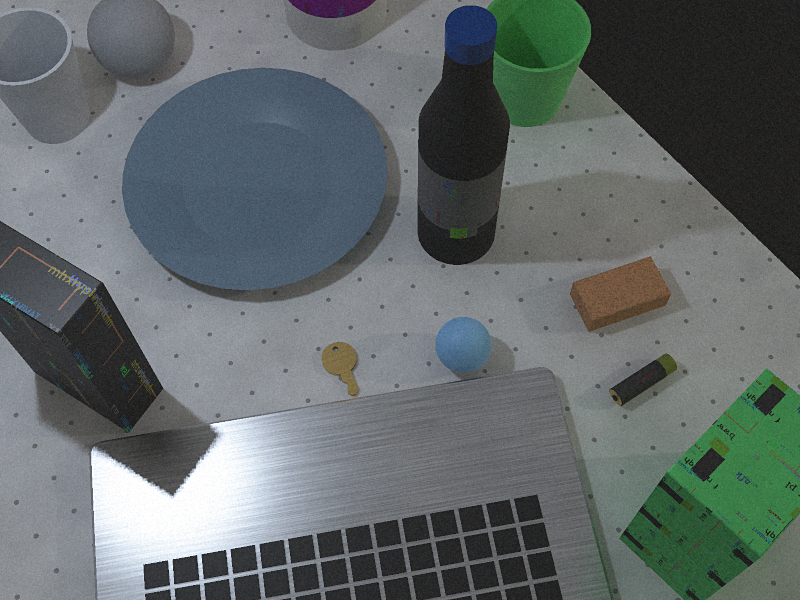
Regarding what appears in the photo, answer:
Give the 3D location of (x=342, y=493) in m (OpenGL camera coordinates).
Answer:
(-0.039, -0.130, -0.696)

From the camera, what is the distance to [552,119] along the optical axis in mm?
848

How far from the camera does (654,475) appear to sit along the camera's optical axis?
2.335 ft

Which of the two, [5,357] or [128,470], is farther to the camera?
[5,357]

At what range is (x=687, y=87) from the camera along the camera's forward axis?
6.281 ft

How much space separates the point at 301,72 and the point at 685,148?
1168 millimetres

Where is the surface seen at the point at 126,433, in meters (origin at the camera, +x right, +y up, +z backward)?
(-0.192, -0.094, -0.730)

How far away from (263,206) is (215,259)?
0.199ft

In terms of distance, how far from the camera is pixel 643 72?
6.336 feet

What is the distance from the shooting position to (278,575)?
2.201 feet

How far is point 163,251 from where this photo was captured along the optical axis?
30.56 inches

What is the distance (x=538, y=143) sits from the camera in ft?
2.747

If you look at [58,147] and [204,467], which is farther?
[58,147]

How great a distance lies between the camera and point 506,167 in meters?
0.827

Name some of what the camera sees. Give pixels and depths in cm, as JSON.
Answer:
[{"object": "bottle", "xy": [462, 144], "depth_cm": 65.6}]

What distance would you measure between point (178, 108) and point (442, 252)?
0.250 metres

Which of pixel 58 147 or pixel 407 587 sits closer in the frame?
pixel 407 587
